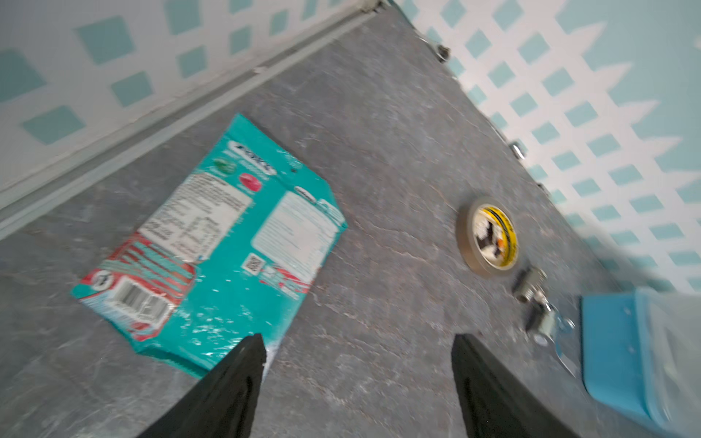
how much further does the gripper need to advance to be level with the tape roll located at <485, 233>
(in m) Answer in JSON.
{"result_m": 0.218}

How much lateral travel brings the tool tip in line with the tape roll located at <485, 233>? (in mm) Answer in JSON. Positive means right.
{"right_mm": 177}

